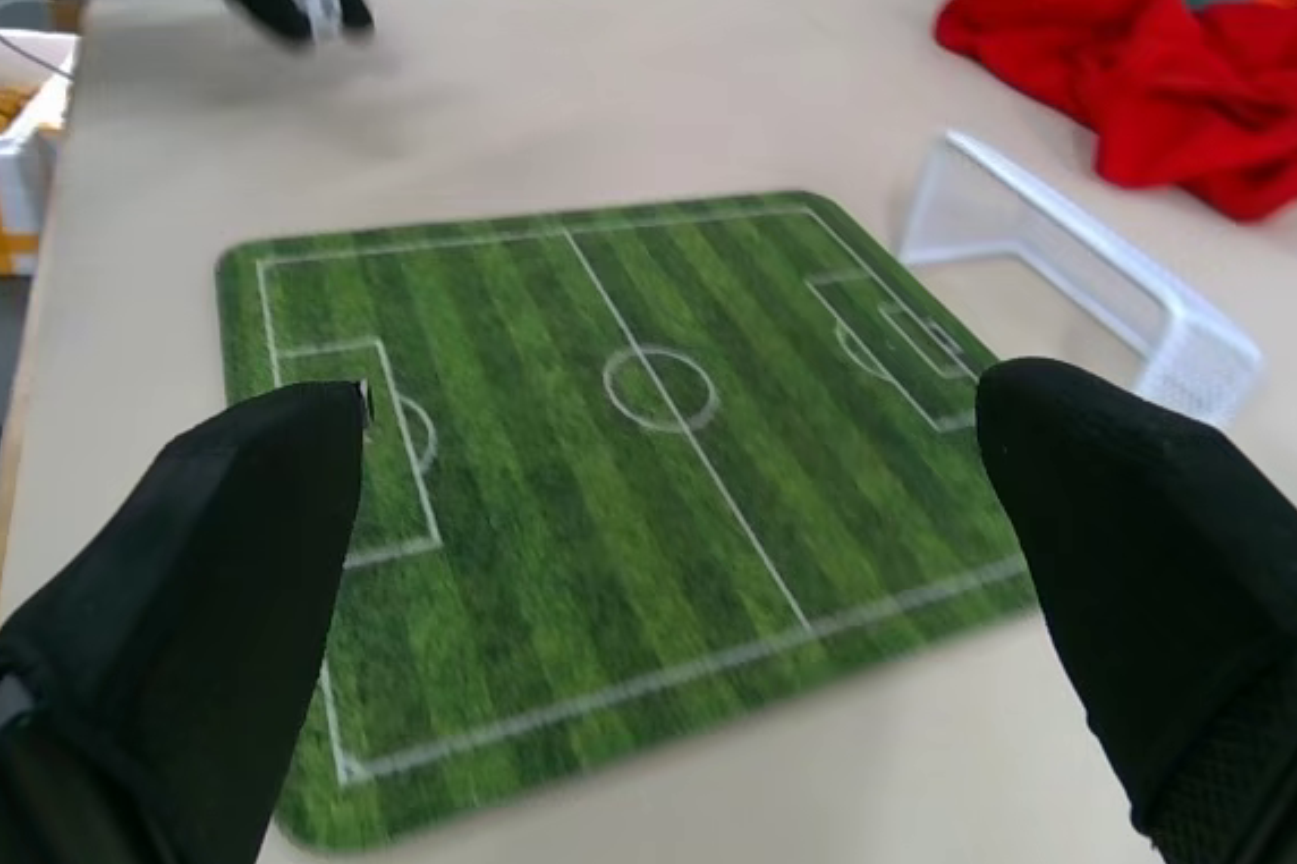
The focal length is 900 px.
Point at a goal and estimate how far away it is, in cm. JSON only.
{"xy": [1075, 280], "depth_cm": 35.3}
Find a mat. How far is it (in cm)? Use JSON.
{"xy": [613, 470], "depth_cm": 24.2}
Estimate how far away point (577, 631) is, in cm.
20.1
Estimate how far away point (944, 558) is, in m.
0.232
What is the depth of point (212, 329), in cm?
26.4
